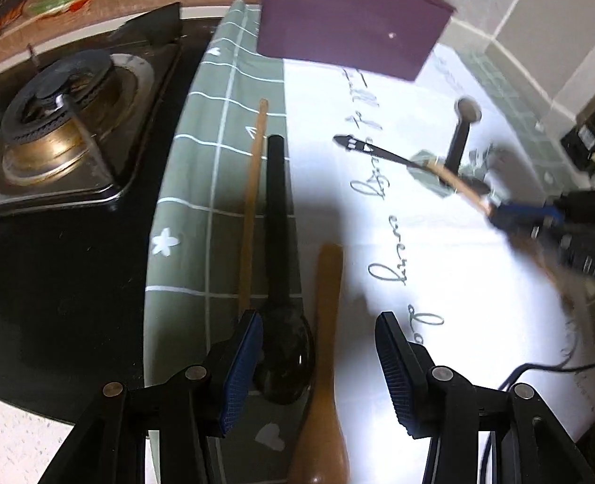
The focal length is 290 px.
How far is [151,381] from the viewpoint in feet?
0.351

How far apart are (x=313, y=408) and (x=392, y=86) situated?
0.294 meters

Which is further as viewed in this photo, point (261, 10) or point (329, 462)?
point (261, 10)

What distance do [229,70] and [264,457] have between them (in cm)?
26.8

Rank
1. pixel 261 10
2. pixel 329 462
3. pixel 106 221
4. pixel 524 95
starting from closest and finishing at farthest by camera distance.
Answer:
1. pixel 329 462
2. pixel 106 221
3. pixel 261 10
4. pixel 524 95

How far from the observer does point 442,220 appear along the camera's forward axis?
0.627ft

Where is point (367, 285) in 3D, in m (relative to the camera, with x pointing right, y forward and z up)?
(0.040, 0.160, -0.025)

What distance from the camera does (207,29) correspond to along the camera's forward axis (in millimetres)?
256

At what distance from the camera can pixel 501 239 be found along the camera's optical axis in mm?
194

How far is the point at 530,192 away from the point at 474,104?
0.444 ft

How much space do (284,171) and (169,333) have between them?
120mm

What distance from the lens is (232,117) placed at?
190mm

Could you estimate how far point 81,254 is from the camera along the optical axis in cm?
13.5

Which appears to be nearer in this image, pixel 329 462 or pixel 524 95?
pixel 329 462

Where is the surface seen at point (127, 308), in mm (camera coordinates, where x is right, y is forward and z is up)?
(-88, 128, -34)

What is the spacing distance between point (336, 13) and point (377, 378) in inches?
11.39

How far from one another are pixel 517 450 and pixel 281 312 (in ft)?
0.400

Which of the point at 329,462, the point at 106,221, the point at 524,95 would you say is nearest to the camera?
the point at 329,462

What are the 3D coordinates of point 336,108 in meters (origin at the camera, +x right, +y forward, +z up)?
(0.031, 0.226, 0.113)

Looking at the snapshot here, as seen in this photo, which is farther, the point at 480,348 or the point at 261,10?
the point at 261,10

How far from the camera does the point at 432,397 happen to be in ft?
0.220

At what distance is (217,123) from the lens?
0.181 metres

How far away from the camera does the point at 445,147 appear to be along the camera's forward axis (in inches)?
9.11
